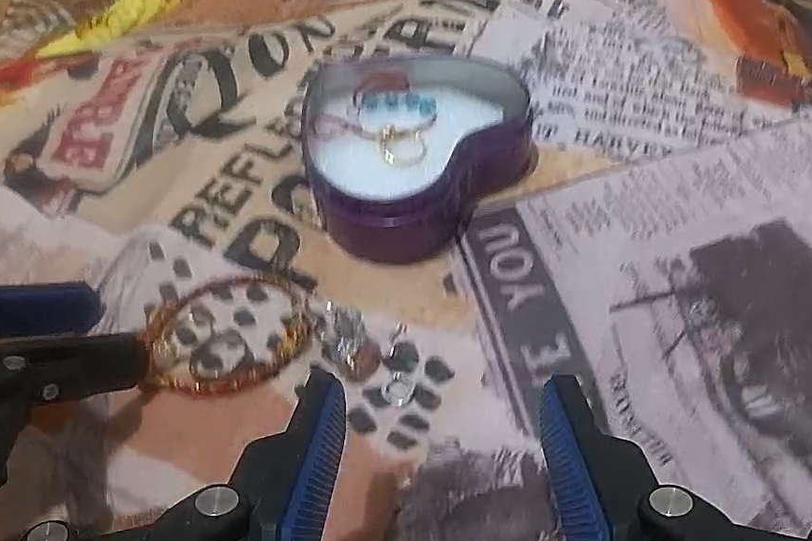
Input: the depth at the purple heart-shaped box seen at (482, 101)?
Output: Approximately 26 cm.
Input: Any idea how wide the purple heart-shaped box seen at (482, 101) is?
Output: Somewhere near 10 cm.
